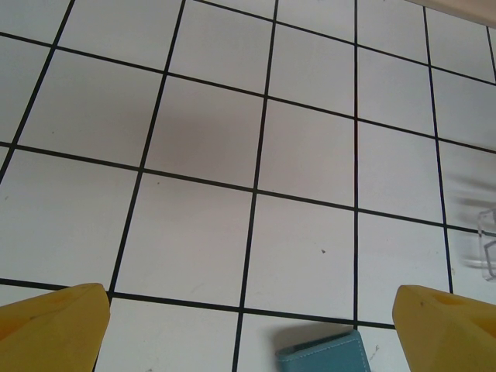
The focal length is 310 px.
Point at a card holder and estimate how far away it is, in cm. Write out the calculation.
Position in the image: (322, 356)
Endpoints: (278, 350), (364, 350)
Size in the image = 364 − 278 = 86 px
Physical size ≈ 6.8 cm
Distance = focal length × physical size / size in the image = 310 × 6.8 / 86 = 24.5 cm
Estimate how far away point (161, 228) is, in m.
0.249
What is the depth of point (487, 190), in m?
0.334
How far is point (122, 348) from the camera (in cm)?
21.8
